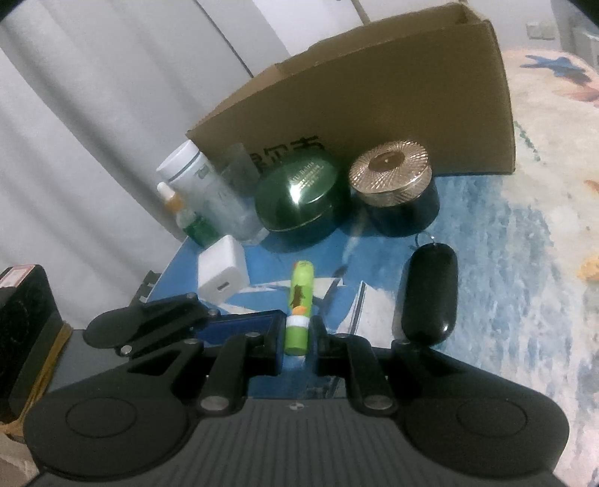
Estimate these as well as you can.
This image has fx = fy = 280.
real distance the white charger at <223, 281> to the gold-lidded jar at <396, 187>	15.3 cm
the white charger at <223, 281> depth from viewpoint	22.7 cm
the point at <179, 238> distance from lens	110.3 cm
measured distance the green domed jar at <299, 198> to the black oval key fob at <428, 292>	10.7 cm
